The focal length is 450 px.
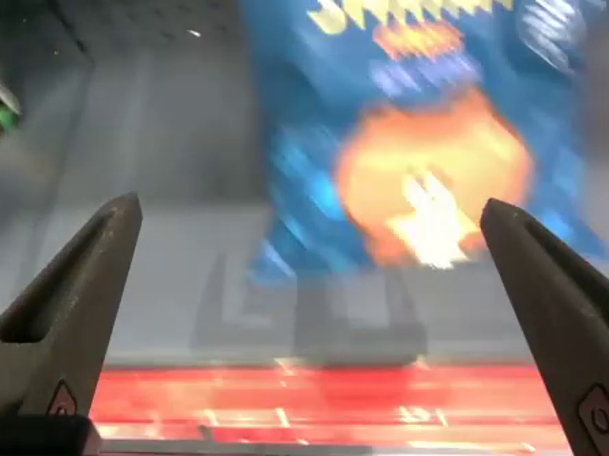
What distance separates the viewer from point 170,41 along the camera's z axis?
0.401 meters

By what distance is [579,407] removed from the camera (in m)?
0.087

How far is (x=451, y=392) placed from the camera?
25.3 centimetres

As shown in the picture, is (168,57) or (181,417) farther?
(168,57)

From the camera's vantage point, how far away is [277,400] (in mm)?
265

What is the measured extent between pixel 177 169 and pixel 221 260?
9.4cm

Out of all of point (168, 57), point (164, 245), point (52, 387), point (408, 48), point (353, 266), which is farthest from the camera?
point (168, 57)

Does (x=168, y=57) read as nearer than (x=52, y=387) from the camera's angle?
No

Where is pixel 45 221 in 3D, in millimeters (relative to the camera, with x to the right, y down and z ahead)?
(-204, -6, 339)

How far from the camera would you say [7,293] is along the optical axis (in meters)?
0.310

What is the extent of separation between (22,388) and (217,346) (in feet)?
0.701

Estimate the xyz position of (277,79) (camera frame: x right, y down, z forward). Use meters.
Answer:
(-0.013, -0.070, 0.208)

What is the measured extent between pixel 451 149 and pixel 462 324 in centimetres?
11.0

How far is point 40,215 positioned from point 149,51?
18.3 centimetres

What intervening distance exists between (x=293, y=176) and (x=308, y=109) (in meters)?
0.038

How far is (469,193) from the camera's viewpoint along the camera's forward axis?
0.225m

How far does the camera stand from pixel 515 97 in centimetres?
20.7

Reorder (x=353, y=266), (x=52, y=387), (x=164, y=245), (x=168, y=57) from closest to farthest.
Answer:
1. (x=52, y=387)
2. (x=353, y=266)
3. (x=164, y=245)
4. (x=168, y=57)

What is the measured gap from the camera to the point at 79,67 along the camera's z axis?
16.68 inches

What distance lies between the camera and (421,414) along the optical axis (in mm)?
253

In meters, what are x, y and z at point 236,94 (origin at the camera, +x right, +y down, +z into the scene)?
(-0.060, -0.117, 0.382)

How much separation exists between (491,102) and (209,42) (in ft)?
0.944

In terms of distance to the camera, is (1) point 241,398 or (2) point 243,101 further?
(2) point 243,101
